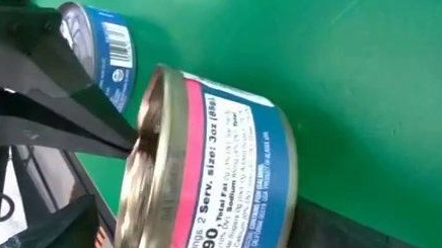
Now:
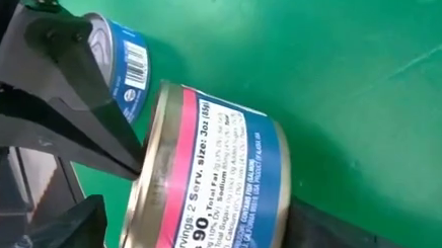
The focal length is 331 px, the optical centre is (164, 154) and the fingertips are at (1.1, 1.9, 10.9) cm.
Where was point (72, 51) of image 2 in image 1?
[44, 41]
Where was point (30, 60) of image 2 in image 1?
[0, 55]
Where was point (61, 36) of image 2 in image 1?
[28, 28]
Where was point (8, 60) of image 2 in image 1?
out of view
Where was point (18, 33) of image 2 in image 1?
out of view
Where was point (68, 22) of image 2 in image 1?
[33, 13]
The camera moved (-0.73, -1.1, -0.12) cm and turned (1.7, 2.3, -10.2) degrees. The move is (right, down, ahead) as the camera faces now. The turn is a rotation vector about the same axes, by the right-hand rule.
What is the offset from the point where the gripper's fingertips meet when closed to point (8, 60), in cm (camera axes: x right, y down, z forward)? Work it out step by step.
In image 1: out of view, so can't triangulate
Depth: about 12.7 cm
Right of the camera = (x - centre x) * depth / focal length = (8 - 164) * 12.7 / 331 = -6.0 cm
Down from the camera = (y - centre y) * depth / focal length = (60 - 154) * 12.7 / 331 = -3.6 cm
From the fingertips = (right, down, depth) - fingertips = (-6.0, -3.6, 12.7) - (1.1, 1.9, 10.9) = (-7.1, -5.5, 1.8) cm
Would closing now pinch that exact spot? no
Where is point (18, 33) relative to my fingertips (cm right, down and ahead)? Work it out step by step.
In image 1: out of view, so can't triangulate
Depth: about 12.3 cm
Right of the camera = (x - centre x) * depth / focal length = (18 - 164) * 12.3 / 331 = -5.4 cm
Down from the camera = (y - centre y) * depth / focal length = (33 - 154) * 12.3 / 331 = -4.5 cm
From the fingertips = (right, down, depth) - fingertips = (-5.4, -4.5, 12.3) - (1.1, 1.9, 10.9) = (-6.5, -6.4, 1.4) cm
Would closing now pinch that exact spot? no
